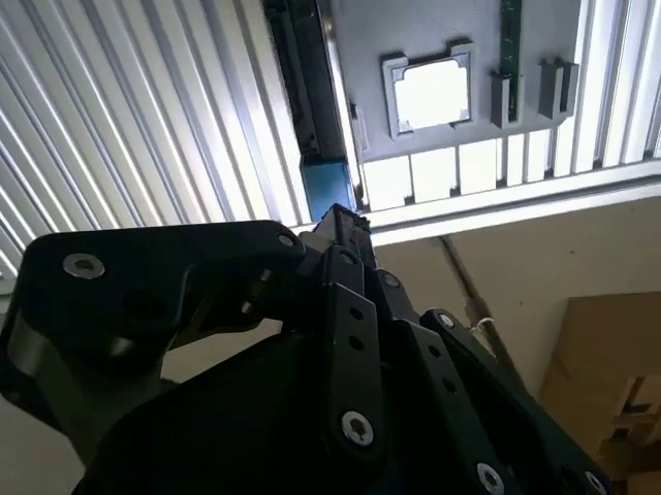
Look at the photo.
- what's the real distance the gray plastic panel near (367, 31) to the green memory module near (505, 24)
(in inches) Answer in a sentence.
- distance from the gray plastic panel near (367, 31) to the green memory module near (505, 24) is roughly 3.7 inches
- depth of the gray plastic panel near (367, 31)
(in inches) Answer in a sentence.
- The distance from the camera to the gray plastic panel near (367, 31) is 10.9 inches.
